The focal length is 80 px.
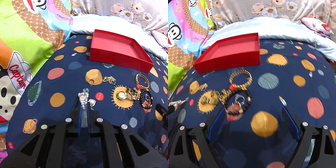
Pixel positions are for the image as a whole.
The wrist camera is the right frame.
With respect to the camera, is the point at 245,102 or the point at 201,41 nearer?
the point at 245,102

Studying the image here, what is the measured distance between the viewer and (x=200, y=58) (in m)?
0.27

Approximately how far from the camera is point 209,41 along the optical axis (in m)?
0.47

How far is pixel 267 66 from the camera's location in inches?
8.76

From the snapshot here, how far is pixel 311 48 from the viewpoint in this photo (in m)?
0.30

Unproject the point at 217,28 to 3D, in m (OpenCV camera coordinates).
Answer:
(-0.510, -0.813, 0.892)

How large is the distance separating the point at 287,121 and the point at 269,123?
4.7cm

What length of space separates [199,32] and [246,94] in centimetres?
72.4

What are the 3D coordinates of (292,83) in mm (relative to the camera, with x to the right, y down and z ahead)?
(95, -2, 174)

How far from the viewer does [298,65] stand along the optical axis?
21.5cm

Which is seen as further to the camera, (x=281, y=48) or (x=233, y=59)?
(x=281, y=48)

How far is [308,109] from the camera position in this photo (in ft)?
0.41

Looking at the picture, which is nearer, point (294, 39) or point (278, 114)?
point (278, 114)

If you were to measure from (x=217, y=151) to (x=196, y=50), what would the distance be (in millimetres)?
518

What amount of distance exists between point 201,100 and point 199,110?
2.7 cm

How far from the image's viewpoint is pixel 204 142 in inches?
1.79

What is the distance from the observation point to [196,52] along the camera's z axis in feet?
1.23
